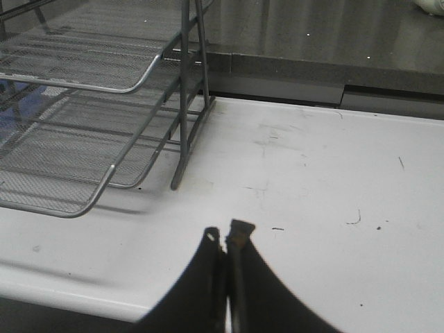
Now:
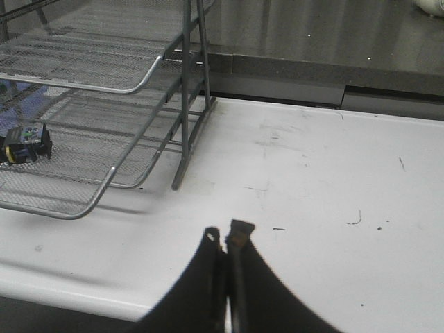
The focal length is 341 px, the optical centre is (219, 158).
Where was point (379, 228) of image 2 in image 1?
[379, 228]
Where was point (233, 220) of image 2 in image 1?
[233, 220]
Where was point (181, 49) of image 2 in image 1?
[179, 48]
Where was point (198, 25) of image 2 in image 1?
[197, 24]
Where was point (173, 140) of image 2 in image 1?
[172, 140]
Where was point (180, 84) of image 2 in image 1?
[179, 83]
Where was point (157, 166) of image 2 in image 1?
[156, 165]
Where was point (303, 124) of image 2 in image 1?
[302, 123]
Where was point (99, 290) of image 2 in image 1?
[97, 290]
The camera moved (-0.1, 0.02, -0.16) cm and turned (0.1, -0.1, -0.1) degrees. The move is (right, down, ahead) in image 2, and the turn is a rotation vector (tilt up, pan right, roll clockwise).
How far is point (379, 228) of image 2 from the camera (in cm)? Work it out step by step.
Match in image 1: (379, 228)
Lens distortion: small
Without the rotation = (379, 228) rotated by (-0.1, 0.1, 0.1) degrees = (380, 229)
Disparity in x = 380 − 379 = 1 px, too small to triangulate
Depth ≈ 44.1 cm
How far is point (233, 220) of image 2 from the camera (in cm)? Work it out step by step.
Match in image 1: (233, 220)
Lens distortion: small
Without the rotation = (233, 220) rotated by (-0.1, 0.1, 0.1) degrees = (233, 221)
Disparity in y = 221 − 220 = 1 px, too small to triangulate
Depth ≈ 44.4 cm
